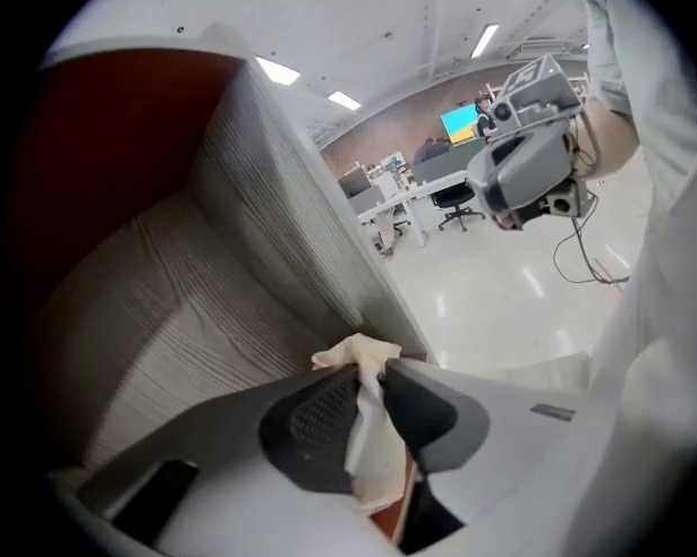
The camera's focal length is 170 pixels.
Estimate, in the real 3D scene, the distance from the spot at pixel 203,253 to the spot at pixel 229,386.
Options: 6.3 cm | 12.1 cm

12.1 cm

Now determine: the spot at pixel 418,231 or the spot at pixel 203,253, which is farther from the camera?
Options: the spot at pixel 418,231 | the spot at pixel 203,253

the spot at pixel 418,231

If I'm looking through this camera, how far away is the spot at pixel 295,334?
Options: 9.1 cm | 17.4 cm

17.4 cm

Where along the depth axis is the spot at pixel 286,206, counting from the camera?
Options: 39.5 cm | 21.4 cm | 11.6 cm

11.6 cm

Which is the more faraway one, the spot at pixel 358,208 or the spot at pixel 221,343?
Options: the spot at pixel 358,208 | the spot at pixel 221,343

the spot at pixel 358,208

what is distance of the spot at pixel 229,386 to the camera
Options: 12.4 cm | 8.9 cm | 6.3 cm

12.4 cm

